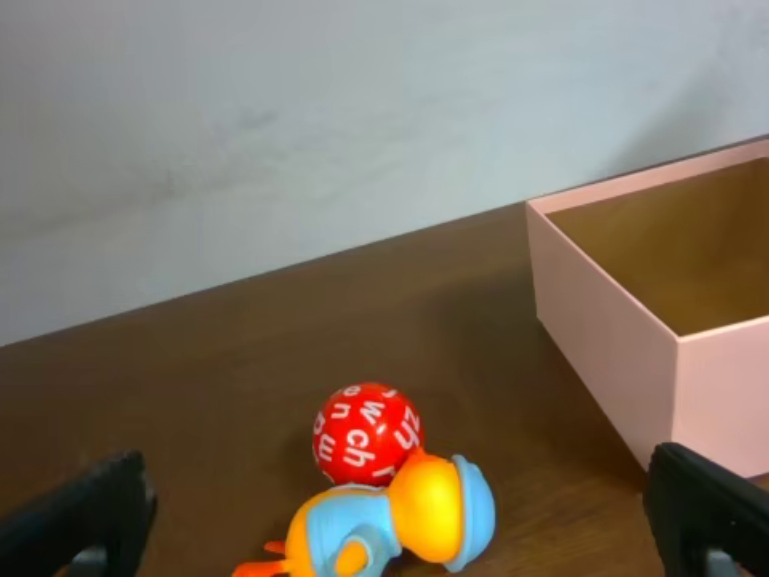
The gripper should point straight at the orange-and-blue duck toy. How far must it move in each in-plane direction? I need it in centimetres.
The planar move that aligns the end effector with the orange-and-blue duck toy is 1.2 cm to the right and 13.1 cm down.
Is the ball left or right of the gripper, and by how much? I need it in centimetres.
The off-center distance of the ball from the gripper centerline is 2.0 cm to the left.
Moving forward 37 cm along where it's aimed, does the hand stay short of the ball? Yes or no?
no
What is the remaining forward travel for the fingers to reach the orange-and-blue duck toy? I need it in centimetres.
Moving straight along its axis, the tool tip reaches the level of the orange-and-blue duck toy after 10.2 cm.
